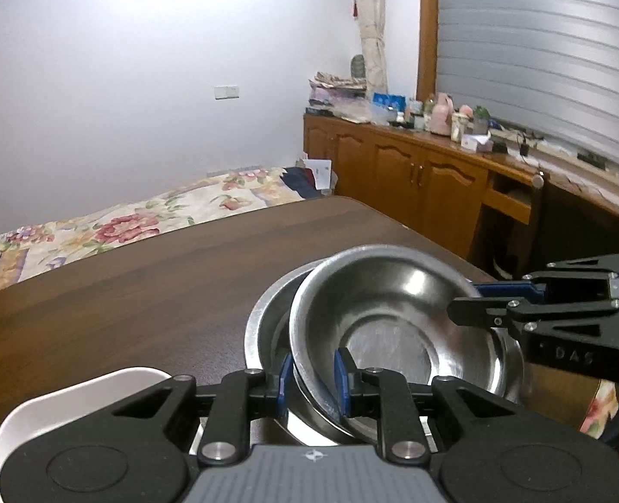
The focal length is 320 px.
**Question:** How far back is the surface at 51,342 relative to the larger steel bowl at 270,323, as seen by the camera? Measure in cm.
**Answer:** 3.8

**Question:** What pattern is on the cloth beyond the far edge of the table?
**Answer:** The cloth has a floral pattern.

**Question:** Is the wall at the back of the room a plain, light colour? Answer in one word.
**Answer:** Yes

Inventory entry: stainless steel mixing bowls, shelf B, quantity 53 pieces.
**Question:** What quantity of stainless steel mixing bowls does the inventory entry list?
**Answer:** The entry lists 53 pieces.

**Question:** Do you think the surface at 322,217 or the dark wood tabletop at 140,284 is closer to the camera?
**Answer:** dark wood tabletop at 140,284

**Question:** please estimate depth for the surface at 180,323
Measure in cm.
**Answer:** 26.6

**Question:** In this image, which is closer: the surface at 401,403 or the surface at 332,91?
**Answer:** surface at 401,403

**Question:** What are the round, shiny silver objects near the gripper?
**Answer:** They are metal bowls.

